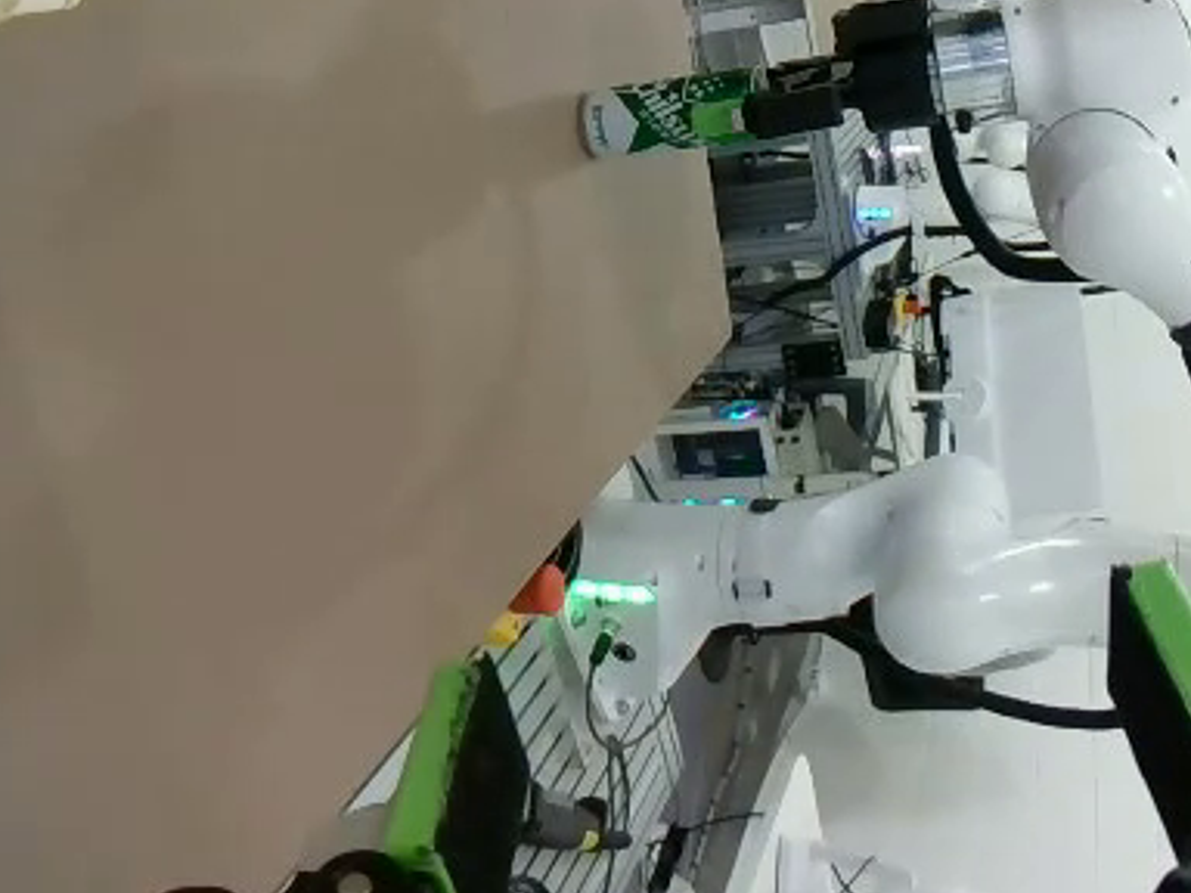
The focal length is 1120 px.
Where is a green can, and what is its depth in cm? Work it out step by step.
Pixel: (680, 110)
Opposite edges: (580, 127), (744, 106)
Size in pixels = sqrt((744 - 580)^2 + (127 - 106)^2) = 165 px
Actual size ≈ 12.0 cm
Depth = focal length * actual size / size in pixels = 1120 * 12.0 / 165 = 81.5 cm
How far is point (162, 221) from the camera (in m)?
0.390
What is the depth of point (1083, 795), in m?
3.157
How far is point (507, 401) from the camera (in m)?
0.660
